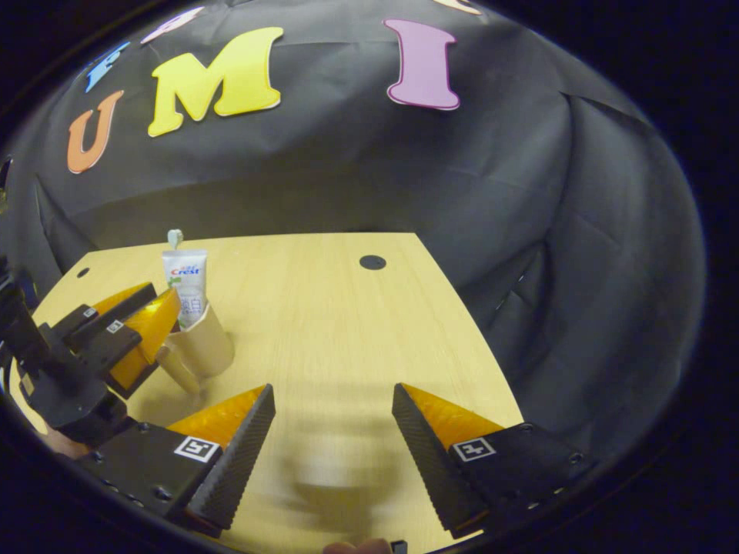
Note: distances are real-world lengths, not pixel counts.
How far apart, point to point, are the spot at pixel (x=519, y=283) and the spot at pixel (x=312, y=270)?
65.1 cm
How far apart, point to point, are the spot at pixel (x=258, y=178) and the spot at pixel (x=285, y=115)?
17.3 cm
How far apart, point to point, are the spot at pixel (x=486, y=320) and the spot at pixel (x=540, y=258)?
35.3 cm
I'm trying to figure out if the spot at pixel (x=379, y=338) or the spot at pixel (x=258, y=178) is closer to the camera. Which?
The spot at pixel (x=379, y=338)
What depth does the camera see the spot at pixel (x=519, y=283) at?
70.1 cm
